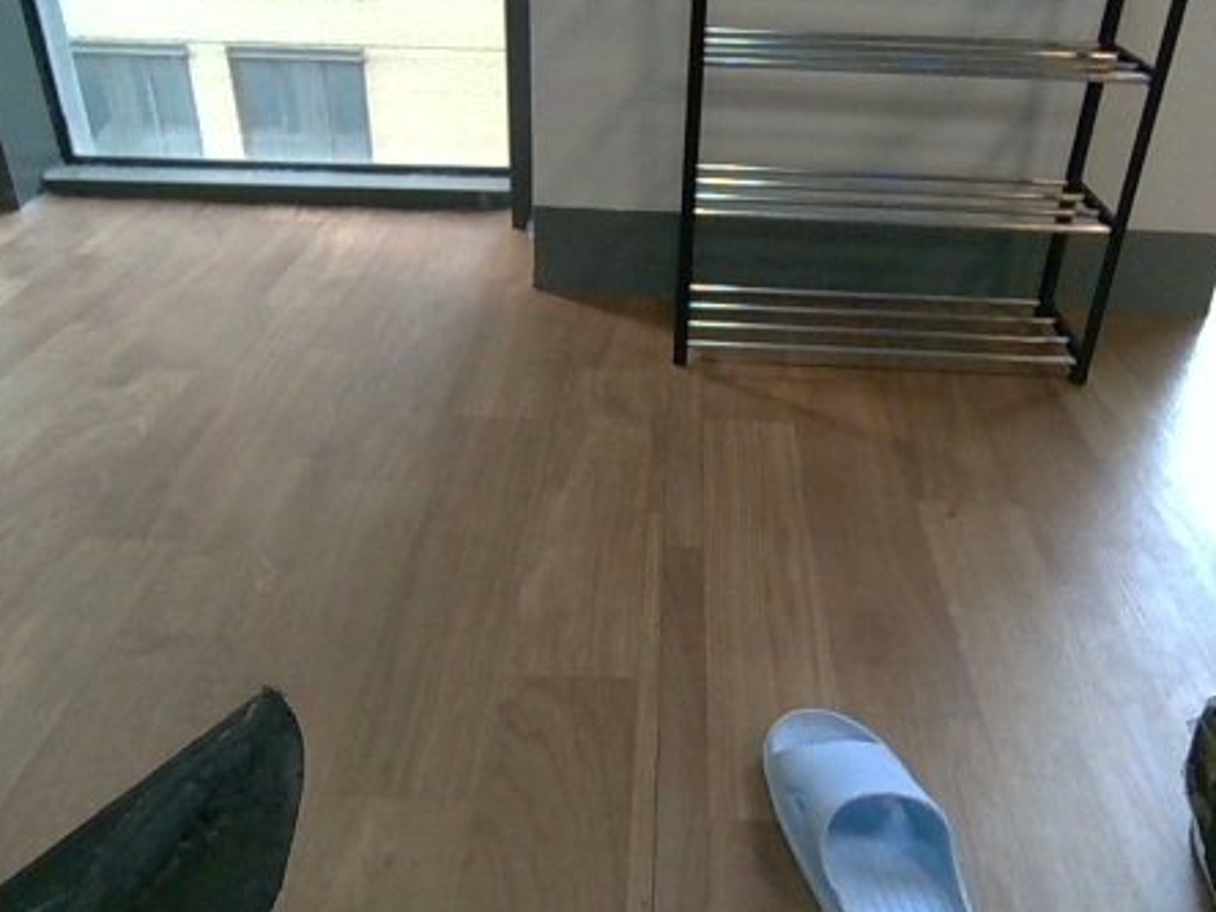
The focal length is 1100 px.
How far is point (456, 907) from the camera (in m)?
0.67
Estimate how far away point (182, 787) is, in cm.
8.3
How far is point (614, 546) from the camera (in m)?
0.98
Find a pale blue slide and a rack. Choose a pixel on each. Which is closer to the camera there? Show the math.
Pale blue slide: at (872, 842), depth ≈ 69.6 cm
Rack: at (721, 319), depth ≈ 142.7 cm
Comparison: 69.6 < 142.7
Answer: pale blue slide
